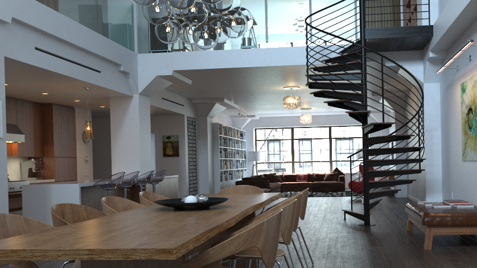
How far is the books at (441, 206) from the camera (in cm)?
679.3
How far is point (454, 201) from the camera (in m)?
7.363
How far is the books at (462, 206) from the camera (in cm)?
674.0
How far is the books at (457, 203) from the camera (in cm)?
706.9
